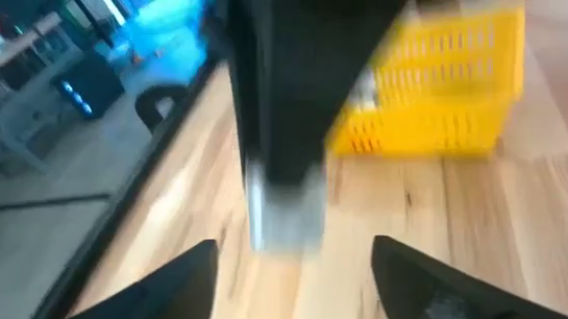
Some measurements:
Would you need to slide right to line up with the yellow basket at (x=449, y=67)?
yes
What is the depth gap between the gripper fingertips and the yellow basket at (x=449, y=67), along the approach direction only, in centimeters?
21.7 cm
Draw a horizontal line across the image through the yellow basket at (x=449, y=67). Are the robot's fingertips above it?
no
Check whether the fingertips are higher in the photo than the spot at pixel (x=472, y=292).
yes
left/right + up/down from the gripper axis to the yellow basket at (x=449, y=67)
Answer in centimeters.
14.8 cm to the right, then 5.7 cm up
